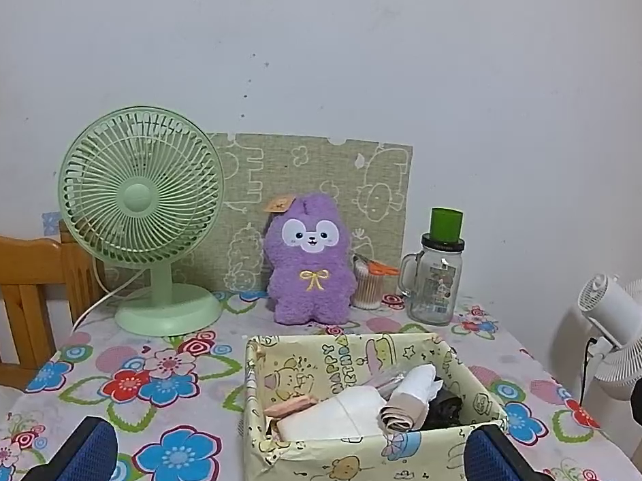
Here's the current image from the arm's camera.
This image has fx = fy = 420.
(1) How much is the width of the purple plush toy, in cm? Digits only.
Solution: 12.4
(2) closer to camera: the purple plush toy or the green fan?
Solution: green fan
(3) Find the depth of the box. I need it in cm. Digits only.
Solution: 27.3
